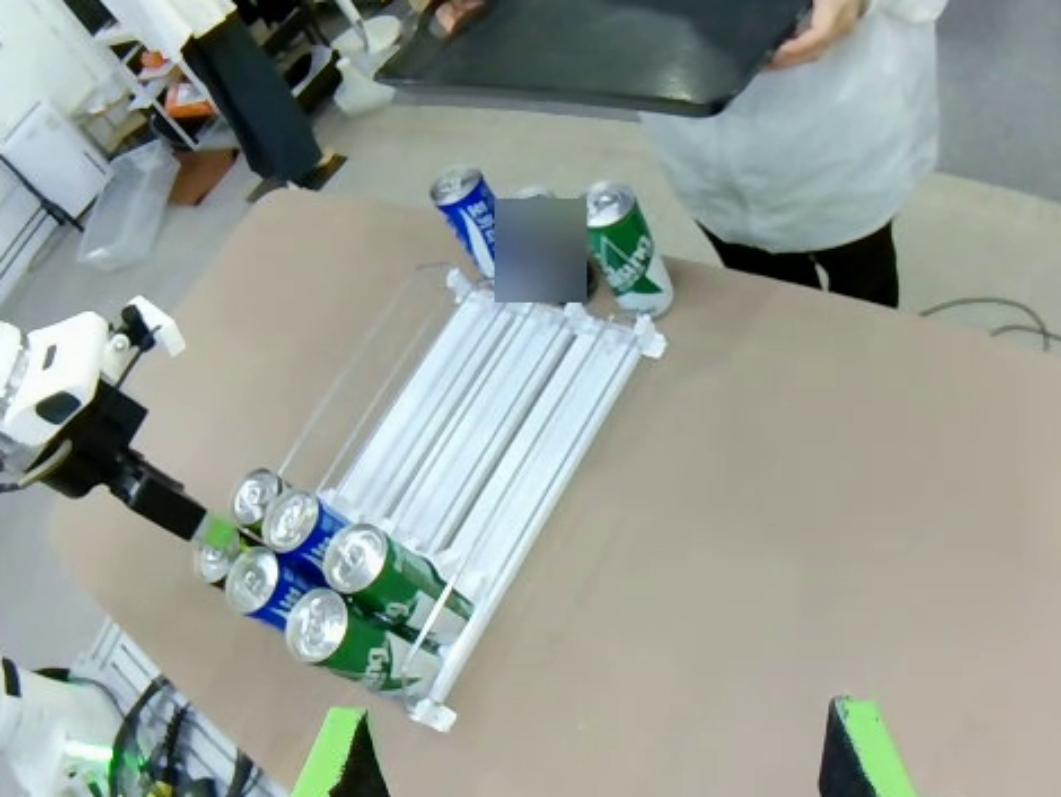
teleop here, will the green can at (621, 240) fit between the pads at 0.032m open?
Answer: No
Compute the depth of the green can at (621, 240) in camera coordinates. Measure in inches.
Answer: It's about 25.4in away.
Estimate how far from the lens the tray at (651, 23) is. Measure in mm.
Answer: The depth is 622mm.
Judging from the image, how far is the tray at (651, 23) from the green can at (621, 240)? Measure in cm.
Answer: Around 19.1cm.
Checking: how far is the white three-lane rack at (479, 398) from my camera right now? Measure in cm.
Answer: The white three-lane rack at (479, 398) sits about 74.6cm away.
